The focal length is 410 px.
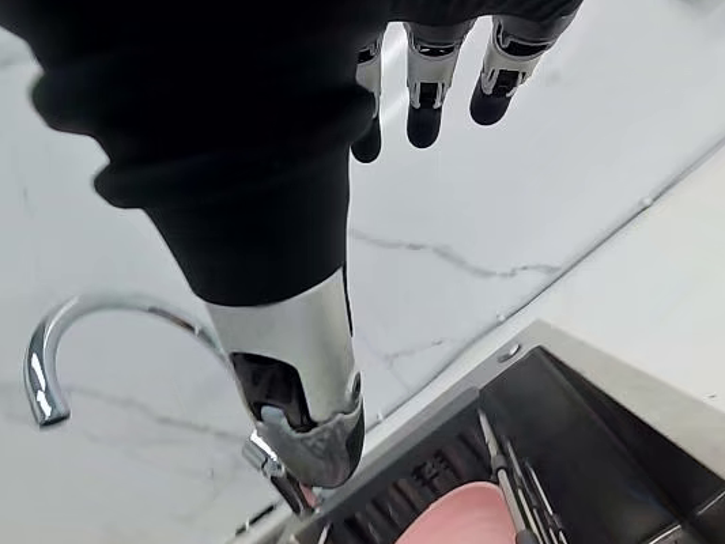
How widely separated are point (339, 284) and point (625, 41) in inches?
21.89

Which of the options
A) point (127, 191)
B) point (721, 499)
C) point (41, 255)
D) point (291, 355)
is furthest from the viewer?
point (41, 255)

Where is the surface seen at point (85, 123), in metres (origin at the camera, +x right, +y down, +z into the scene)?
(-0.029, -0.015, 0.041)

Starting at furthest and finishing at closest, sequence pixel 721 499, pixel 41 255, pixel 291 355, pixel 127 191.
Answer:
pixel 41 255 > pixel 721 499 > pixel 291 355 > pixel 127 191

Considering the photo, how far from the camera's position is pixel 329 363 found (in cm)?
7.4

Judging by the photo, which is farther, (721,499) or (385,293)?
(385,293)

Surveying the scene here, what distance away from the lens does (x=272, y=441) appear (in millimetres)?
85

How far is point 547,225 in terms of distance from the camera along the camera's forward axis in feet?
1.681

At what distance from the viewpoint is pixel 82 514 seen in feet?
1.602

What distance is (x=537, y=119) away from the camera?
47.5 centimetres

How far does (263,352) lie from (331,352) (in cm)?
1.3

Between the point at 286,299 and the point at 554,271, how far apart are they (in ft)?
1.723

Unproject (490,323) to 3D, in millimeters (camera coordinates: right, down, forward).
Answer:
(161, 65, 531)

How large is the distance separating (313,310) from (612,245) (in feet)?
1.680

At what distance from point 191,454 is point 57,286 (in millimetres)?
258

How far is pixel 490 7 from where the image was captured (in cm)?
6.4

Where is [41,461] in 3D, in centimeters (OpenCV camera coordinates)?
(-38.0, 22.5, 45.6)

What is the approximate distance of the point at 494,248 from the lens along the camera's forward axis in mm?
510

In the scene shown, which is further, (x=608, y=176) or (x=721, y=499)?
(x=608, y=176)

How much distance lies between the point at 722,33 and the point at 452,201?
1.154 ft

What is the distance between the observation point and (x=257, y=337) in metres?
0.065

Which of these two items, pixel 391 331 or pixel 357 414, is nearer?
pixel 357 414

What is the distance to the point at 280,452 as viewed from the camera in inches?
3.45
